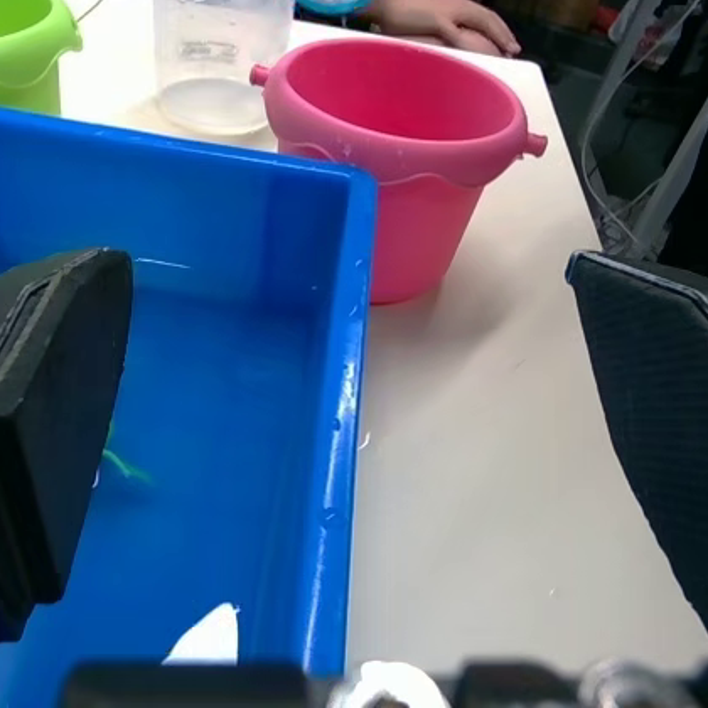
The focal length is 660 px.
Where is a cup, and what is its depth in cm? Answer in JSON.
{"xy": [223, 7], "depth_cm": 36.4}
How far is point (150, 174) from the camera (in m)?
0.243
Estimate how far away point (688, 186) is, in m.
1.250
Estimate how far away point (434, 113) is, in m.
0.316
